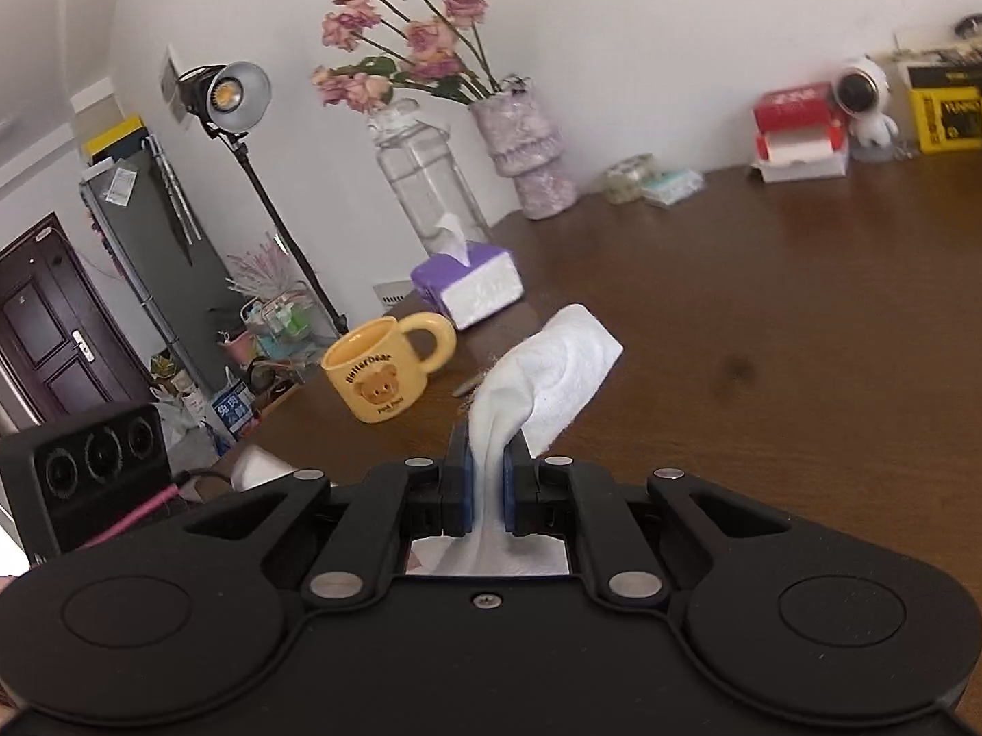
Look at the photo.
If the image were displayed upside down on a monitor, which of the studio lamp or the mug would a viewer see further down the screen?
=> the studio lamp
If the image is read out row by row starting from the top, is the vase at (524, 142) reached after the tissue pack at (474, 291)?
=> no
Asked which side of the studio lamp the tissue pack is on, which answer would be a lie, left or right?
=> left
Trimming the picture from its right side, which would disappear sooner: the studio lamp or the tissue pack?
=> the tissue pack
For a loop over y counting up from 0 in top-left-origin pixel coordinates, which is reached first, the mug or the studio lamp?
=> the studio lamp
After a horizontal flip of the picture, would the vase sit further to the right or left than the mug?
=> left
